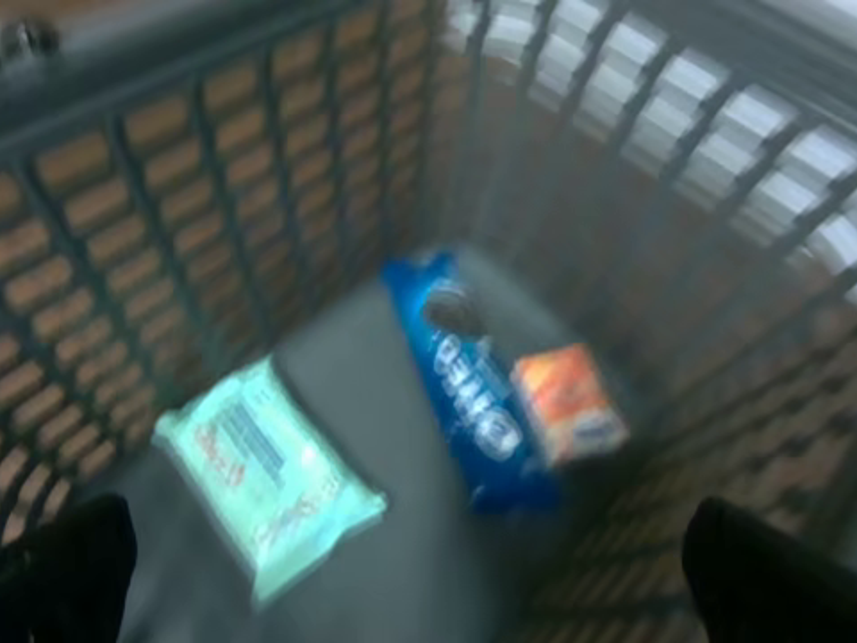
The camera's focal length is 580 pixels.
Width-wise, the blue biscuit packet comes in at 54 mm.
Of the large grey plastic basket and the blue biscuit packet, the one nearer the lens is the large grey plastic basket.
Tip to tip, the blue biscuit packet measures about 184 mm.
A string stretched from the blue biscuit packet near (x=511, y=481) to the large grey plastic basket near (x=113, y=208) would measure 259 mm.
